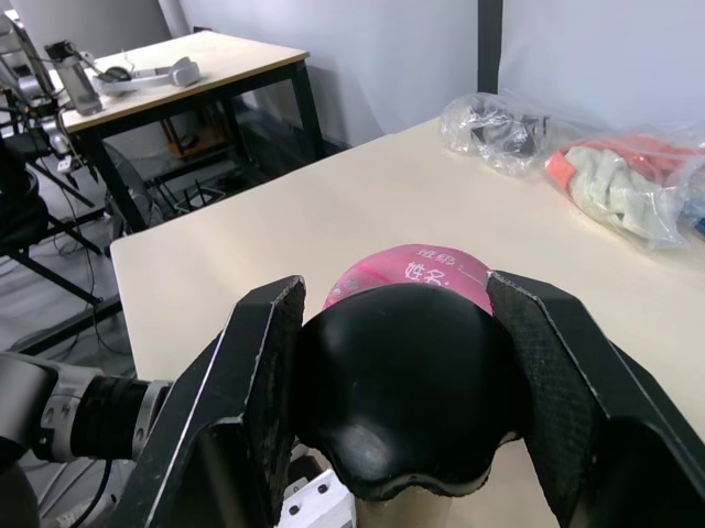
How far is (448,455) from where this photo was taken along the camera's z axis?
0.063 meters

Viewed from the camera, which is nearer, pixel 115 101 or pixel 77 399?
pixel 77 399

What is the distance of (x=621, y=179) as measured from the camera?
1.744 feet

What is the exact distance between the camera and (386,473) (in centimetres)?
6.3

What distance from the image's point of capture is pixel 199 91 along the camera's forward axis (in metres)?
1.246

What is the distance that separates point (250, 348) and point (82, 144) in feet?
4.575

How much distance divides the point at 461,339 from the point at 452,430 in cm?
1.7

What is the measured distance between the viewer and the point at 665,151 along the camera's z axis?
0.575 metres

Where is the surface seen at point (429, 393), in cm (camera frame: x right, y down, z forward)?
(1.2, 2.1, 6.8)

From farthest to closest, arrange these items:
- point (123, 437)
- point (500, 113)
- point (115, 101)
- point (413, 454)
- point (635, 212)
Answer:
point (115, 101) > point (500, 113) > point (635, 212) > point (123, 437) > point (413, 454)

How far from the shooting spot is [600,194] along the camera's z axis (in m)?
0.546

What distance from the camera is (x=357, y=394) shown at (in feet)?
0.225

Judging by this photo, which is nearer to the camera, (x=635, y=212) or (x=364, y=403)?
(x=364, y=403)

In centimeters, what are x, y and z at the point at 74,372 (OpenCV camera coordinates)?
(-20.4, 8.2, 31.3)

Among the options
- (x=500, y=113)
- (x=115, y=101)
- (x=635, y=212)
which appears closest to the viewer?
(x=635, y=212)

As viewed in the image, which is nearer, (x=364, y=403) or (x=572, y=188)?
(x=364, y=403)

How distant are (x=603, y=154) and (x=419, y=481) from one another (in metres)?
0.635

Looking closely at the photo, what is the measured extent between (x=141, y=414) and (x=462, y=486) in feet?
0.976

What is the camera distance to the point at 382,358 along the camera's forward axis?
7.2cm

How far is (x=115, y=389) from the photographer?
30.9 cm

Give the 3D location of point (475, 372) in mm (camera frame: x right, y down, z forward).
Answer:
(20, 19, 72)

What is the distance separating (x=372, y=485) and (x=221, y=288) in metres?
0.543
